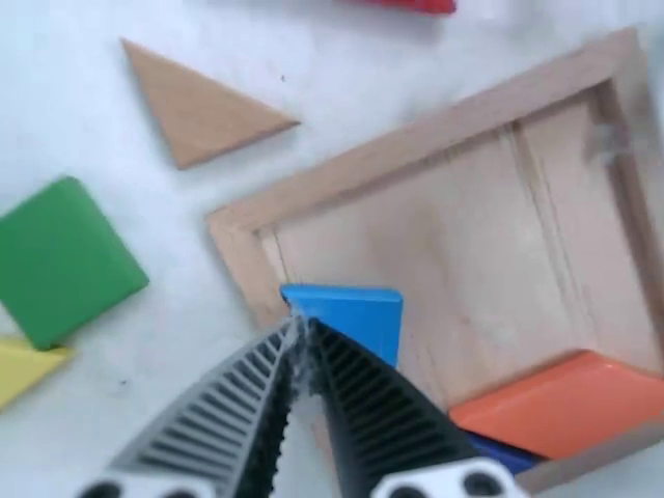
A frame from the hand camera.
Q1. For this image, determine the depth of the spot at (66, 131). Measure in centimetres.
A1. 13

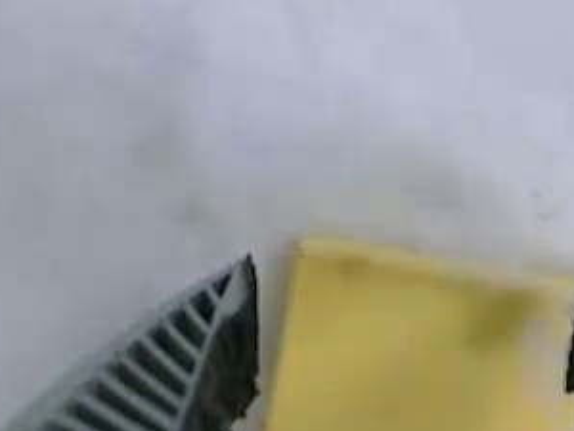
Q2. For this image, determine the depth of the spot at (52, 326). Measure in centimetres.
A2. 15

